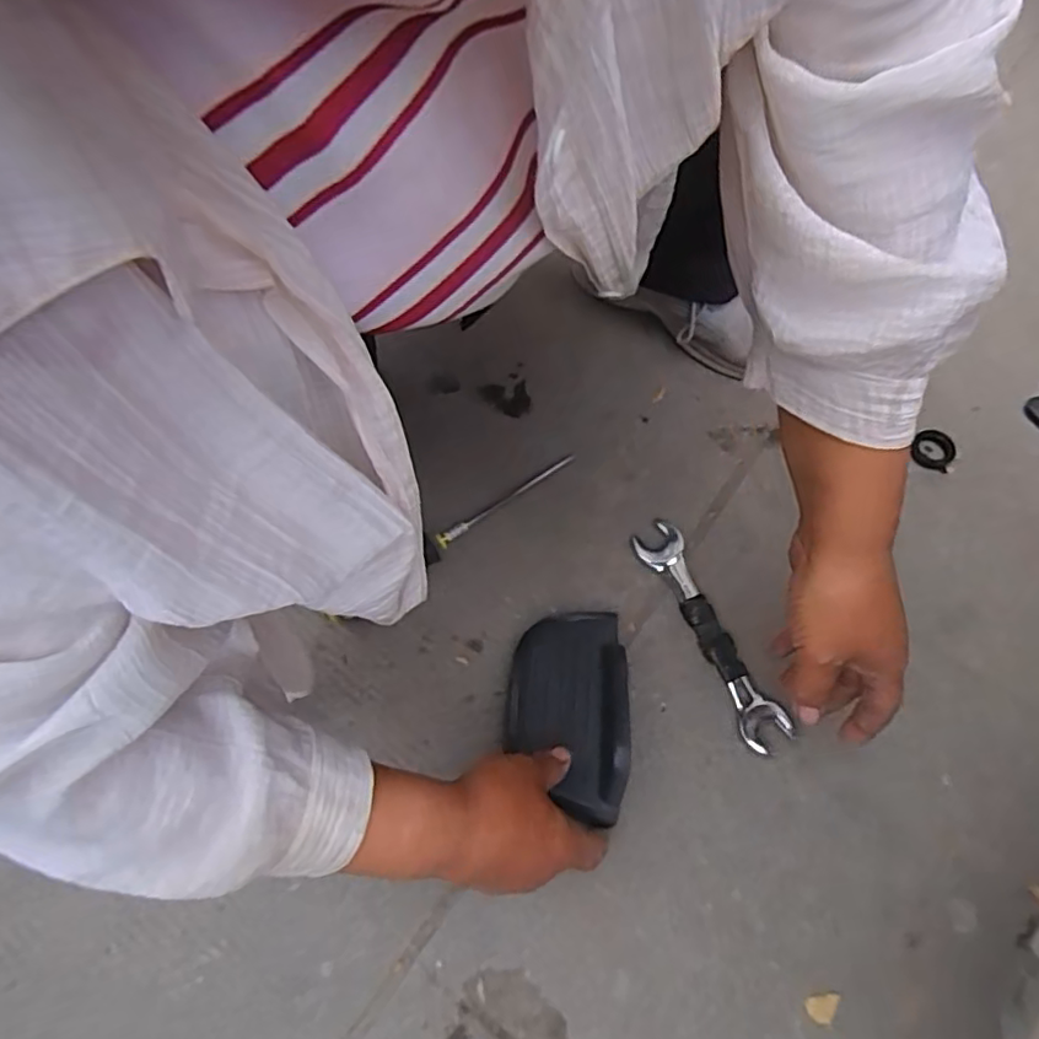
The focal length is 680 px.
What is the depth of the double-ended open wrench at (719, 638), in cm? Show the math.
Edge pixels: (634, 534), (769, 757)
Real size across the view ~ 21.2 cm
Size in the image = sqrt((769 - 634)**2 + (757 - 534)**2) = 261 px
Depth = focal length * real size / size in the image = 680 * 21.2 / 261 = 55.2 cm
